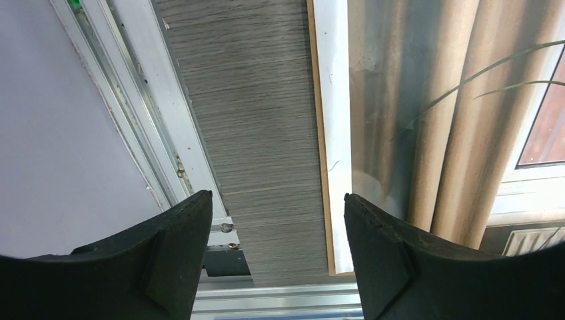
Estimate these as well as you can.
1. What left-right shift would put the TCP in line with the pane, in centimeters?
Right: 17.9 cm
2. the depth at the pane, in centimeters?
19.1 cm
